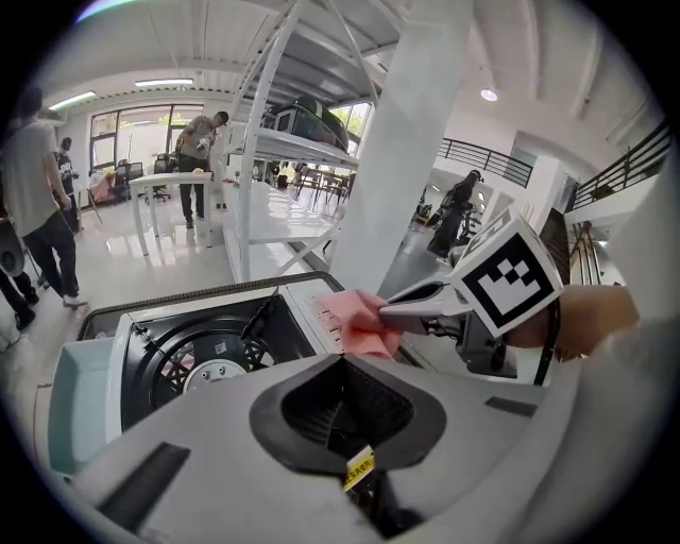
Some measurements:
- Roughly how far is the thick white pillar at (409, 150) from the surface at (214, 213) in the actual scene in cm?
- 290.9 cm
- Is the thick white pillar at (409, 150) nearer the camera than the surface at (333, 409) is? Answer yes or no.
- No
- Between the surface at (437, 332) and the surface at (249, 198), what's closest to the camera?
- The surface at (437, 332)
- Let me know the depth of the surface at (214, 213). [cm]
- 215.8 cm
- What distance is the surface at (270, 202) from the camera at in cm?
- 115.6 cm
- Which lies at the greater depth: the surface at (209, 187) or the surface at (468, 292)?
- The surface at (209, 187)
